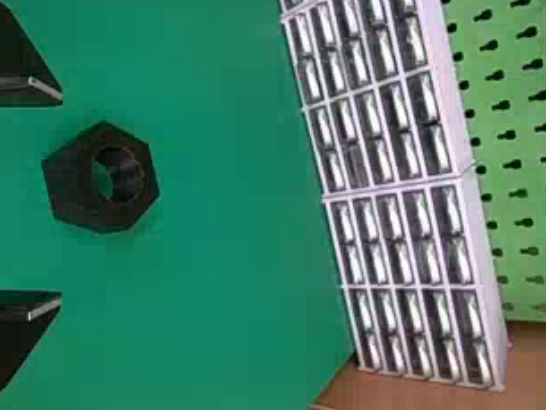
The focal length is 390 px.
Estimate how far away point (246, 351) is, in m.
0.49
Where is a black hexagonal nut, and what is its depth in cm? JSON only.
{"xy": [104, 149], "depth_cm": 35.9}
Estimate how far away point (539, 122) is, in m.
0.60
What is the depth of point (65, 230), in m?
0.34
